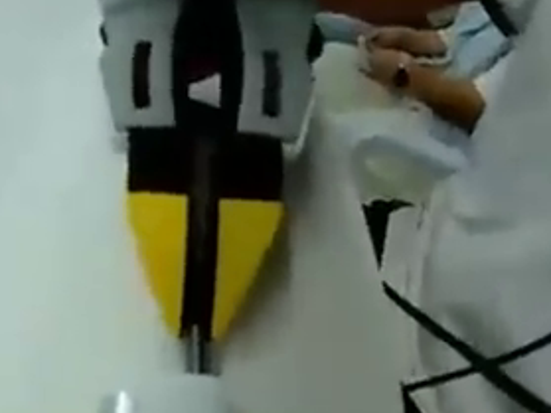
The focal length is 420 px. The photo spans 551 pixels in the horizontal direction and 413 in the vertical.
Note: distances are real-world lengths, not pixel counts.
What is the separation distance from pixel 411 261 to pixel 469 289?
9.1cm

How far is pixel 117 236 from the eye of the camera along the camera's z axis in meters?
0.166

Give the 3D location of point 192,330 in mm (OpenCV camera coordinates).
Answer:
(-28, 43, 137)

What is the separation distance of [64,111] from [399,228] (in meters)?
0.343

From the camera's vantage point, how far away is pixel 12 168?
172 mm

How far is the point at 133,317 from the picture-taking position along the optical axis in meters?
0.143

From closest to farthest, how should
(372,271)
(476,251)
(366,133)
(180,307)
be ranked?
(180,307) < (372,271) < (476,251) < (366,133)

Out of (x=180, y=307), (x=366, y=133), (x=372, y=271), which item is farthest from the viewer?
(x=366, y=133)

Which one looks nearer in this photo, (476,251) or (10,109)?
(10,109)

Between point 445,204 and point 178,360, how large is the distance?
33.6 cm

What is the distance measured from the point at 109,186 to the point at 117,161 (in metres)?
0.019

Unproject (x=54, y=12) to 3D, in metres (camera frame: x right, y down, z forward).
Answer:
(-0.184, -0.182, 0.307)

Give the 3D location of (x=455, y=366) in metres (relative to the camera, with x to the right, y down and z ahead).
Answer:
(0.150, 0.117, 0.291)

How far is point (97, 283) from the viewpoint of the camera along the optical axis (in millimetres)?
147

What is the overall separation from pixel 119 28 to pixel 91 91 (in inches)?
4.39

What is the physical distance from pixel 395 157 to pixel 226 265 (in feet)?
1.279

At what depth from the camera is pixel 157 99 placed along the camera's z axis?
13.7cm

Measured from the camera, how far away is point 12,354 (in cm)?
11.5

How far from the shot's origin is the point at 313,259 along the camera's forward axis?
0.632 ft

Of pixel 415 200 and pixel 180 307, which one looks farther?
pixel 415 200

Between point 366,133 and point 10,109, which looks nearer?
point 10,109

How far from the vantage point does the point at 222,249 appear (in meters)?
0.135

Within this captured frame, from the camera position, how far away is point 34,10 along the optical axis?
12.02 inches
